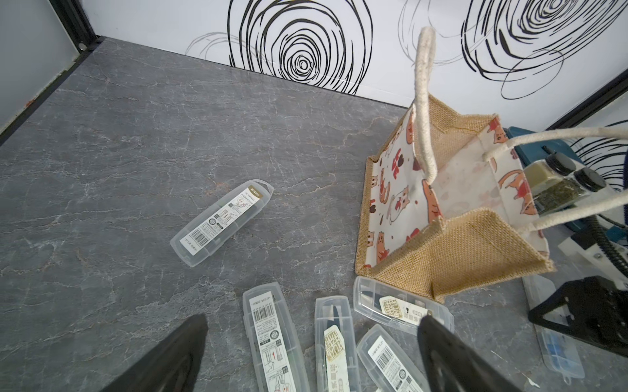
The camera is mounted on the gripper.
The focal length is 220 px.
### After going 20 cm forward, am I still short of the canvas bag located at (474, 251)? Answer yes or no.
no

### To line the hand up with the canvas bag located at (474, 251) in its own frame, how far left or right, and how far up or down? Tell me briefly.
You'd move 17.7 cm to the right and 6.9 cm down.

